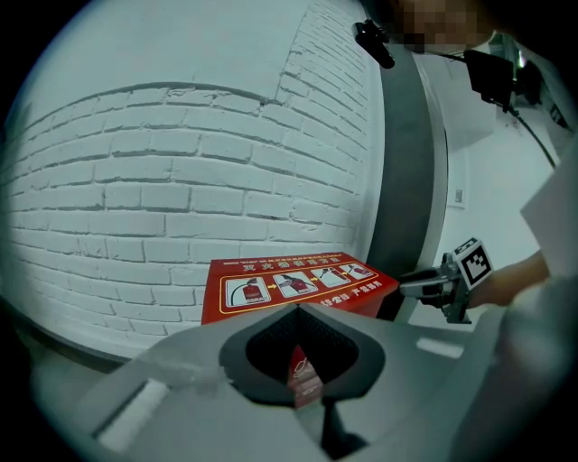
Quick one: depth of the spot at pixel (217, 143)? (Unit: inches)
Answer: 9.9 inches.
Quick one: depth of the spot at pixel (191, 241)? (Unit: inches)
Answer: 10.9 inches.
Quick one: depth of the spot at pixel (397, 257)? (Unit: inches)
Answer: 15.8 inches.
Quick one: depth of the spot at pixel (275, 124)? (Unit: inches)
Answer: 11.6 inches.
